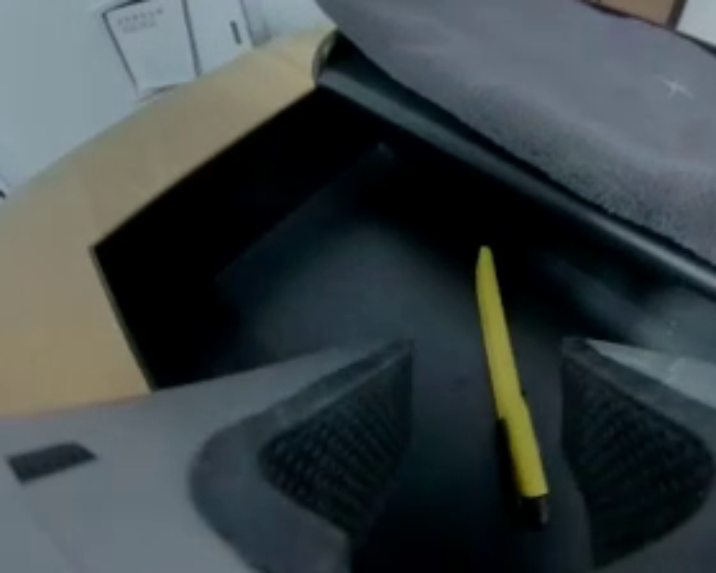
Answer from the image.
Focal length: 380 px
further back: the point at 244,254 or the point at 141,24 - The point at 141,24.
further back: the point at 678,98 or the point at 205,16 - The point at 205,16.
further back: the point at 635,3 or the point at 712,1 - The point at 635,3.
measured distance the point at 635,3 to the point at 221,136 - 36.3 centimetres.
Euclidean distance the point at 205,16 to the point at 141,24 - 13.8 centimetres.
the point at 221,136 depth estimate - 24.5 centimetres.
